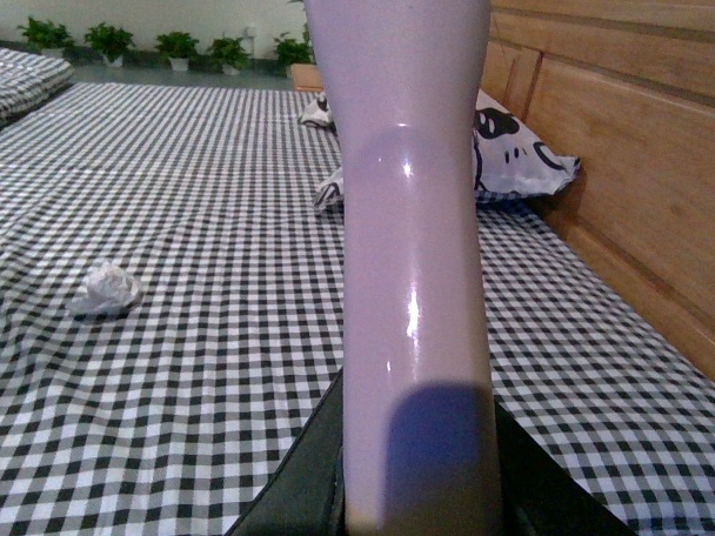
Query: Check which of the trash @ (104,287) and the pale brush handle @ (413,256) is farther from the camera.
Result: The trash
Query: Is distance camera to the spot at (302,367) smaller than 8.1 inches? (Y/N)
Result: N
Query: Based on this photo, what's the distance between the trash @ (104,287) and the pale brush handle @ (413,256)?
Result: Roughly 20.1 inches
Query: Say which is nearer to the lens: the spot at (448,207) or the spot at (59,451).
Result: The spot at (448,207)
